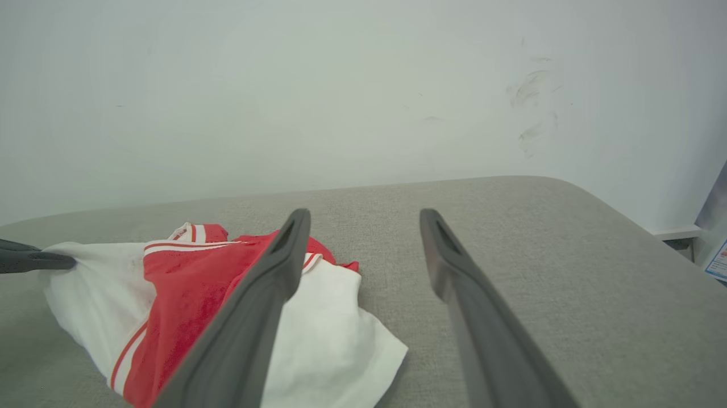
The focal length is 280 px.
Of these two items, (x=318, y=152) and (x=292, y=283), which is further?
(x=318, y=152)

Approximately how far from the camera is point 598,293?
0.788ft

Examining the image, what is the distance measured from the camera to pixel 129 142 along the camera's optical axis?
607 millimetres

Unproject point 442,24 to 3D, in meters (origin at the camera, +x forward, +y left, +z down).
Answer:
(0.499, -0.145, -0.331)

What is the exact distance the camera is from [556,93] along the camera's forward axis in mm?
553

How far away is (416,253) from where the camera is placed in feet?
0.978

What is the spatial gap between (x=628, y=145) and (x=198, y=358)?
85.1cm

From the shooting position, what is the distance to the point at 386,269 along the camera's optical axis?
0.281m

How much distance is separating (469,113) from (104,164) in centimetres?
84.3

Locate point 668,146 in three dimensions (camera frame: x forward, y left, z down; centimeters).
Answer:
(60.4, -70.1, -13.2)

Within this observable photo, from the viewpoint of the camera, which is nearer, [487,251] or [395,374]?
[395,374]

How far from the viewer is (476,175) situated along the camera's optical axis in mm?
639

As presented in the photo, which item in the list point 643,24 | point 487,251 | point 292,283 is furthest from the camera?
point 643,24

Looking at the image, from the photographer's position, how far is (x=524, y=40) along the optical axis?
0.509 metres

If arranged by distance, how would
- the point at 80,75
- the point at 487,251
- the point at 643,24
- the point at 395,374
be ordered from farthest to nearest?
the point at 80,75 > the point at 643,24 > the point at 487,251 > the point at 395,374

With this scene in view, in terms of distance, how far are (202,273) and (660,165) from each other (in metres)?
0.936

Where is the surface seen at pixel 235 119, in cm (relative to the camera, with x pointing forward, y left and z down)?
(58.2, 27.2, -18.0)

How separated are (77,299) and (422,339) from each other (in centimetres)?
28.6

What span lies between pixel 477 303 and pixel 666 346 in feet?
0.811

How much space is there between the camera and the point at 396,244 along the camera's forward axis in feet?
1.024

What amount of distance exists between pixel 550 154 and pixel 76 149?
1091 millimetres

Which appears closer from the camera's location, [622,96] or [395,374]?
[395,374]

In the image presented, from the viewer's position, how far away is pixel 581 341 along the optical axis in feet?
0.670
